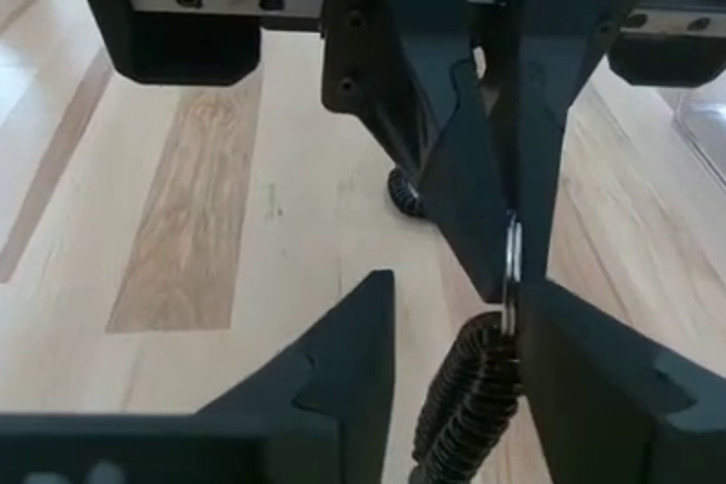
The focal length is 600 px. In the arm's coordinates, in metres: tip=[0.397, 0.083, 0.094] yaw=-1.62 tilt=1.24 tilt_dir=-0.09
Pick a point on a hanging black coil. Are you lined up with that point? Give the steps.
Hanging black coil: at (469, 393)
Spot straight below the gripper: (443, 356)
Error right in the image ~ 0.005 m
Error up in the image ~ -0.007 m
Image right, in the arm's axes = (cos(yaw), sin(yaw)) = (cos(-1.62), sin(-1.62)) = (-0.049, -0.999)
Image up, in the arm's axes = (-sin(yaw), cos(yaw)) = (0.999, -0.049)
Move = error right * image right + error up * image up = 0.005 * (-0.049, -0.999) + (-0.007) * (0.999, -0.049) = (-0.007, -0.005) m
New position = tip + move = (0.397, 0.083) + (-0.007, -0.005) = (0.390, 0.078) m
Length of the move = sqrt((-0.007)**2 + (-0.005)**2) = 0.009 m
Lined up (within 0.02 m)? 0.009 < 0.02, so yes
